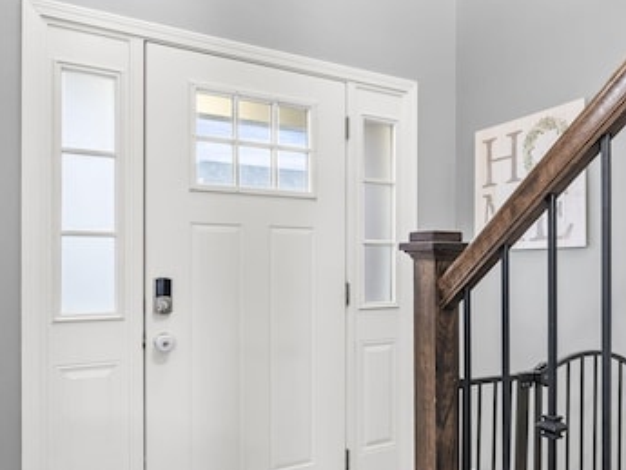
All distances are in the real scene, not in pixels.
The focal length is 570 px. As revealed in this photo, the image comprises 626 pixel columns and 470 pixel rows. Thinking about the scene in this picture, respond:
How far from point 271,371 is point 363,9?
1.87 meters

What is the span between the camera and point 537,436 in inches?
47.1

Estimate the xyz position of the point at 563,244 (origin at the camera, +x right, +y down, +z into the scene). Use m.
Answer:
(1.12, 0.04, 2.49)

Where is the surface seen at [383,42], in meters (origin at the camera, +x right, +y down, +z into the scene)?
(0.37, -0.99, 3.02)

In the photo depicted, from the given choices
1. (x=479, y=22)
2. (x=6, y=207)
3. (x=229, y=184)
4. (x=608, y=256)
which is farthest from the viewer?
(x=479, y=22)

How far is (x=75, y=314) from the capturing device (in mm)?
2219

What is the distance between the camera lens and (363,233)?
2917 millimetres

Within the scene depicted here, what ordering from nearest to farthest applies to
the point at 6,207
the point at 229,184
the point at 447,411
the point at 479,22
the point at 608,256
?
the point at 608,256 < the point at 447,411 < the point at 6,207 < the point at 229,184 < the point at 479,22

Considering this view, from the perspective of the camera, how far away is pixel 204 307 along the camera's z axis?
2.47 metres

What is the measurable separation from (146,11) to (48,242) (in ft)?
3.35

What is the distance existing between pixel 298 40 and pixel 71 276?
4.91 ft

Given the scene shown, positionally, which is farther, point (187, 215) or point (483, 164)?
point (483, 164)

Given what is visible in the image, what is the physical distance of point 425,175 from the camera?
3.08m

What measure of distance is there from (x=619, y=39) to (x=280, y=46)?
57.7 inches

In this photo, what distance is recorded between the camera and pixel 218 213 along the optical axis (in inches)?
99.9

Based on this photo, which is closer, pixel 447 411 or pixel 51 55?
pixel 447 411

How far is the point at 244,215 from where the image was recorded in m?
2.60

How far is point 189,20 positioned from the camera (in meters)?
2.52

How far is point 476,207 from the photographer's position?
296 centimetres

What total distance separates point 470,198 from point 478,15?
38.1 inches

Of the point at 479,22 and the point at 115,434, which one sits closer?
the point at 115,434

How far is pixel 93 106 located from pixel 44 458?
1.37m

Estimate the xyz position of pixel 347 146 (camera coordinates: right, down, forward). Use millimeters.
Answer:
(178, -440, 2879)
